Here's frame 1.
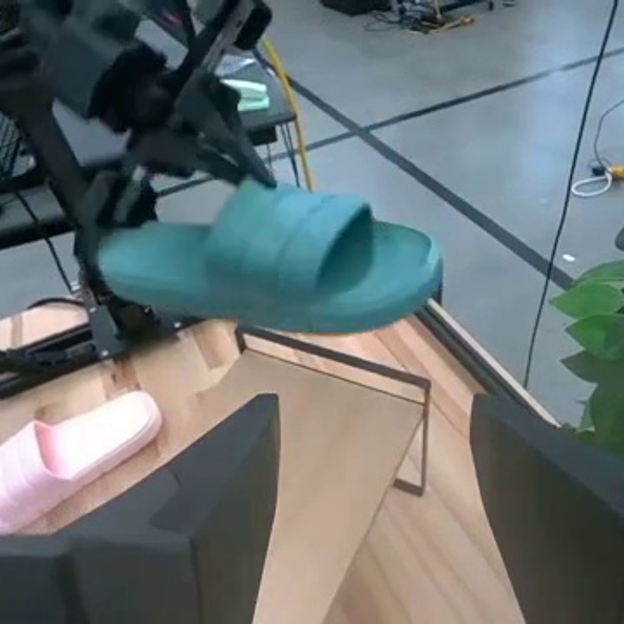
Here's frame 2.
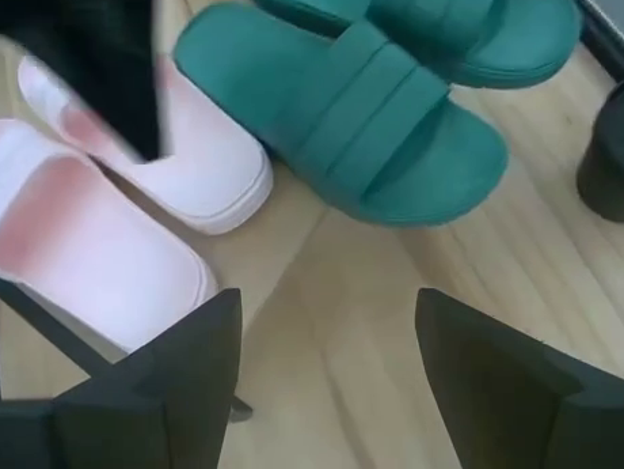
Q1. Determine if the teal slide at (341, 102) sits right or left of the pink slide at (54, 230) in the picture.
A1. right

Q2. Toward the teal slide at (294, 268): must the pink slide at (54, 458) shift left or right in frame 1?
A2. right

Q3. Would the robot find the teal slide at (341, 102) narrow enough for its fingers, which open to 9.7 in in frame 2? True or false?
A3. true

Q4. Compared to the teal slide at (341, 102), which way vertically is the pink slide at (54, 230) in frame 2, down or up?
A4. down

